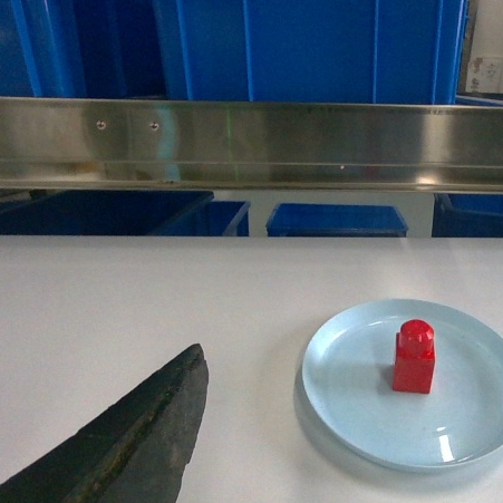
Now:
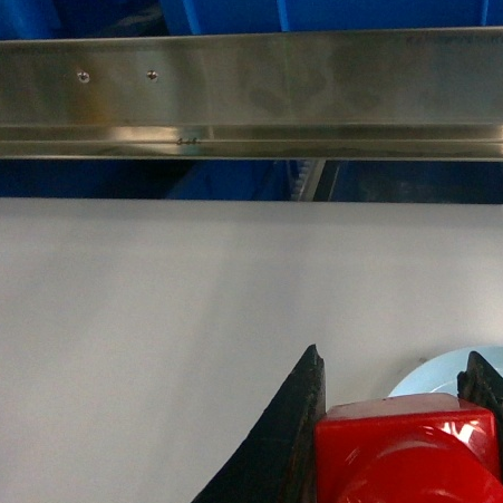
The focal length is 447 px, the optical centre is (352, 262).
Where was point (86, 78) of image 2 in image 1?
[103, 126]
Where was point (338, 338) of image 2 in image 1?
[283, 309]
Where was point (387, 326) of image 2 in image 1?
[320, 301]
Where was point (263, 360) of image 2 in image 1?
[225, 324]
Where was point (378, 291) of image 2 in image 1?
[312, 283]
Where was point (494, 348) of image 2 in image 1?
[396, 301]
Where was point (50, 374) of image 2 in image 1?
[40, 340]
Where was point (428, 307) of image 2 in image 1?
[349, 290]
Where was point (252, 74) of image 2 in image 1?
[227, 127]
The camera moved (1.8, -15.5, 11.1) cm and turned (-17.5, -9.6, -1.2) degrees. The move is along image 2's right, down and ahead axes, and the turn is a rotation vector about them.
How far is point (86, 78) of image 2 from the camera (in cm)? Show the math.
Match in image 1: (103, 126)
Lens distortion: small
Corrected for the turn = (103, 126) rotated by (17.5, 9.6, 1.2) degrees = (169, -30)
Parallax in y = -30 − 78 = -108 px
Pixels from centre = -30 − 262 = -292 px
Depth = (focal length × move down − pixels from centre × move ahead) / parallax = (447 × (-15.5) − (-292) × 11.1) / (-108) = (-6928.5 − (-3241.2)) / (-108) = -3687.3 / (-108) = 34.1 cm
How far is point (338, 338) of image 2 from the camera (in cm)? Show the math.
Match in image 1: (283, 309)
Lens distortion: small
Corrected for the turn = (283, 309) rotated by (17.5, 9.6, 1.2) degrees = (359, 170)
Parallax in y = 170 − 338 = -168 px
Pixels from centre = 170 − 262 = -92 px
Depth = (focal length × move down − pixels from centre × move ahead) / parallax = (447 × (-15.5) − (-92) × 11.1) / (-168) = (-6928.5 − (-1021.2)) / (-168) = -5907.3 / (-168) = 35.2 cm
